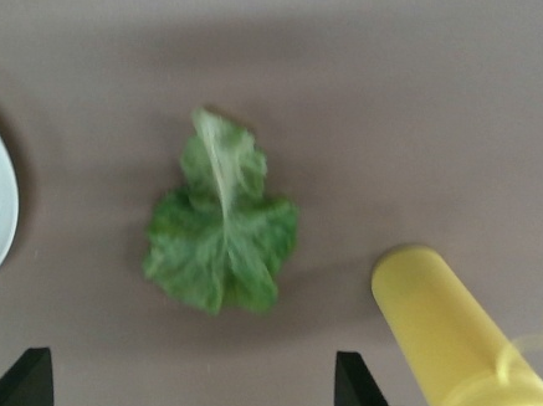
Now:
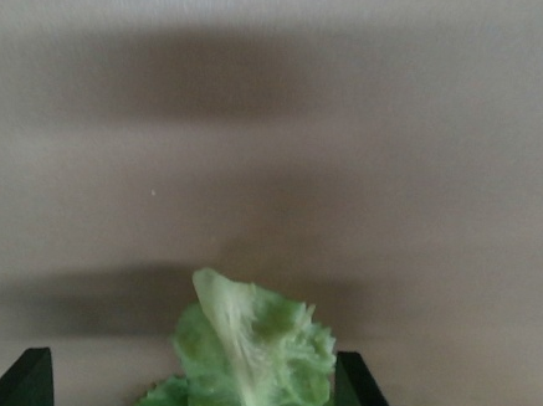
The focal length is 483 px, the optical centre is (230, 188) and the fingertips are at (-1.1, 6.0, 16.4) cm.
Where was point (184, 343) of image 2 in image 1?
[186, 159]
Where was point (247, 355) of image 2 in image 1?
[218, 156]
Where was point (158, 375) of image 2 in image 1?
[171, 185]
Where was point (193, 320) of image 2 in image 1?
[191, 146]
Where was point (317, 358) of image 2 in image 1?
[257, 167]
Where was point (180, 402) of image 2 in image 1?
[184, 200]
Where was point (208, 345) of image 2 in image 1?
[199, 157]
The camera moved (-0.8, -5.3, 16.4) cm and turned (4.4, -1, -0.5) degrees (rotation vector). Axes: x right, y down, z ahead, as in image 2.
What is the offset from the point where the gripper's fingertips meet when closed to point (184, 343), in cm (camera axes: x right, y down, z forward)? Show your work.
Match in image 1: (186, 159)
Lens distortion: small
Without the rotation = (186, 159) rotated by (-4.4, 1, 0.5) degrees = (195, 196)
Disparity in y = 196 − 343 = -147 px
Pixels from centre = 196 − 188 = 8 px
Depth = (focal length × move down − pixels from centre × move ahead) / disparity = (483 × (-5.3) − 8 × 16.4) / (-147) = (-2559.9 − 131.2) / (-147) = -2691.1 / (-147) = 18.3 cm
Right of the camera = (x − centre x) × depth / focal length = (184 − 230) × 18.3 / 483 = -1.7 cm
Down from the camera = (y − centre y) × depth / focal length = (343 − 188) × 18.3 / 483 = 5.9 cm
Offset = (right, down, depth) − fingertips = (-1.7, 5.9, 18.3) − (-1.1, 6.0, 16.4) = (-0.6, -0.1, 1.9) cm
Between the fingers? no
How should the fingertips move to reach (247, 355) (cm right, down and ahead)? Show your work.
Match in image 1: (218, 156)
Lens distortion: small
Without the rotation = (218, 156) rotated by (-4.4, 1, 0.5) degrees = (227, 193)
Disparity in y = 193 − 355 = -162 px
Pixels from centre = 193 − 188 = 5 px
Depth = (focal length × move down − pixels from centre × move ahead) / disparity = (483 × (-5.3) − 5 × 16.4) / (-162) = (-2559.9 − 82) / (-162) = -2641.9 / (-162) = 16.3 cm
Right of the camera = (x − centre x) × depth / focal length = (247 − 230) × 16.3 / 483 = 0.6 cm
Down from the camera = (y − centre y) × depth / focal length = (355 − 188) × 16.3 / 483 = 5.6 cm
Offset = (right, down, depth) − fingertips = (0.6, 5.6, 16.3) − (-1.1, 6.0, 16.4) = (1.7, -0.4, -0.1) cm
Between the fingers? yes
